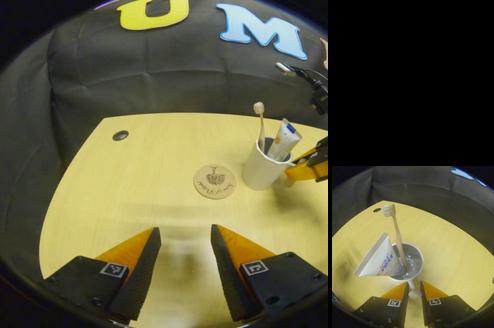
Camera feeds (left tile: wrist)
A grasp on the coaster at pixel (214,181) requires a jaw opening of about 0.105 m.
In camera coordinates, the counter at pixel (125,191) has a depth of 0.337 m.
